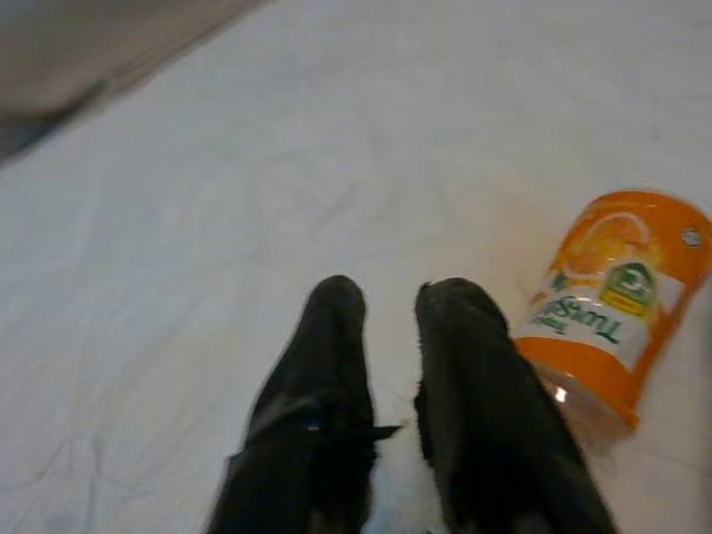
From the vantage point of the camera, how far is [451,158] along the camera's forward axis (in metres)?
0.290

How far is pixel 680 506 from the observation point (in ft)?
0.509

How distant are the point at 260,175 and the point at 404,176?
95mm

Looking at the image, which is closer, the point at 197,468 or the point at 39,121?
the point at 197,468

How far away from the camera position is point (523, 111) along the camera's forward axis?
31.3 centimetres

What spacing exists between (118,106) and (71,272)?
0.619 feet

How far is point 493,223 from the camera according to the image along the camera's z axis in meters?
0.250

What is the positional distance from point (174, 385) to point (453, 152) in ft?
0.701

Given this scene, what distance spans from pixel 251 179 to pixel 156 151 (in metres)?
0.090

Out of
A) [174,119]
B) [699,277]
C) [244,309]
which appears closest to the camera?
[699,277]

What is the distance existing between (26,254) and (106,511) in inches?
6.89

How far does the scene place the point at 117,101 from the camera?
391 millimetres

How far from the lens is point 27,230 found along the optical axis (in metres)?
0.291

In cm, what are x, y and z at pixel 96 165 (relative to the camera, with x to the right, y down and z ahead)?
(-19.0, -7.1, 33.0)

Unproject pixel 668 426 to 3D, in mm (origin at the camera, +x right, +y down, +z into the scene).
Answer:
(120, 63, 171)

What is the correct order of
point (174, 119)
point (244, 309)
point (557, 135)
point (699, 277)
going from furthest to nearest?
point (174, 119) → point (557, 135) → point (244, 309) → point (699, 277)

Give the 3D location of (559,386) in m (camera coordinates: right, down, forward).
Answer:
(0.074, 0.045, 0.161)

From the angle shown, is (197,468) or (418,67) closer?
(197,468)

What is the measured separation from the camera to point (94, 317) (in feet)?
0.786

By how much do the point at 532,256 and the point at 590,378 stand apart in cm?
9.1

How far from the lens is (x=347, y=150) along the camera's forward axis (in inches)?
12.05

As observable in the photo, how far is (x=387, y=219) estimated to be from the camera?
0.857ft
